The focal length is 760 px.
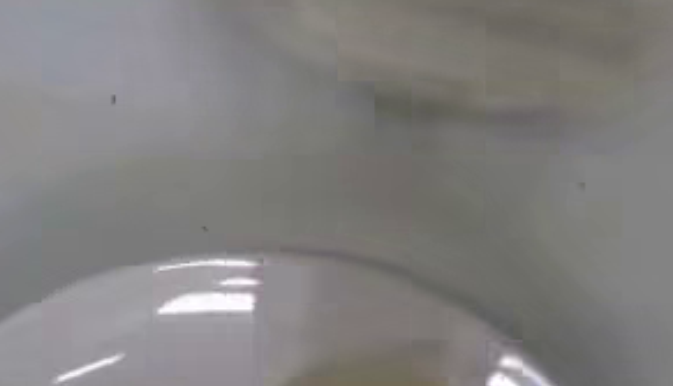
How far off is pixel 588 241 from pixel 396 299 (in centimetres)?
9.1

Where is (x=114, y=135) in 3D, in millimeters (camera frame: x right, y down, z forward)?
(-87, -22, 304)

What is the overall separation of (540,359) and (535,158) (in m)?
0.08

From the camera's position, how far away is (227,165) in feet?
1.00

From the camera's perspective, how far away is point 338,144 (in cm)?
31.1

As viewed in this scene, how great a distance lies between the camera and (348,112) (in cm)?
31.4

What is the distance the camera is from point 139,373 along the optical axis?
0.875 ft

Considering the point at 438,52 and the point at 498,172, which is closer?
the point at 438,52

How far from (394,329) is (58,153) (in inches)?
5.76

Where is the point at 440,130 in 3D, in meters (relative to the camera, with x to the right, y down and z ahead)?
(0.042, -0.024, 0.316)

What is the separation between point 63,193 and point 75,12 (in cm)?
7.3

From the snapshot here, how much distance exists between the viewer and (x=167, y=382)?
0.880ft

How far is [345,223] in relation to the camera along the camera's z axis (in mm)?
303

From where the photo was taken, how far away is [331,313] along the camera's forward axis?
0.27 m

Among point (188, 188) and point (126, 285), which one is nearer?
point (126, 285)

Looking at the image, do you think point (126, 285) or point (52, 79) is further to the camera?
point (52, 79)

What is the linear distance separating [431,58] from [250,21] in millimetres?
100

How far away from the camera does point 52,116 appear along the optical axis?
304mm

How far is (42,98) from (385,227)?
0.14 meters

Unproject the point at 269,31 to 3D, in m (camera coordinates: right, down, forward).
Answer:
(-0.027, -0.064, 0.319)

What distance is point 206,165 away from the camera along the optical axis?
305 millimetres
